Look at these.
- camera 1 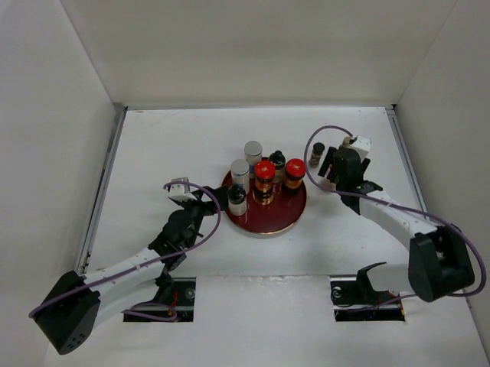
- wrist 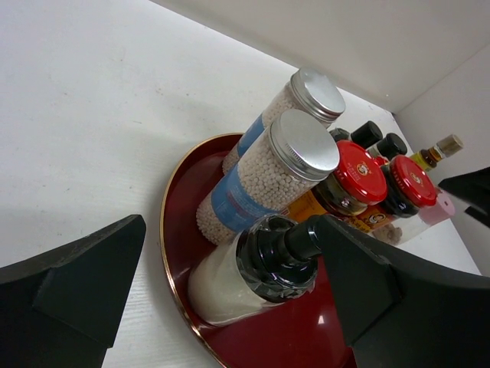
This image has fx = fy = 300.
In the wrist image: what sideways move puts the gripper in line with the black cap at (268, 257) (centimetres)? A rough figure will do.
2 cm to the right
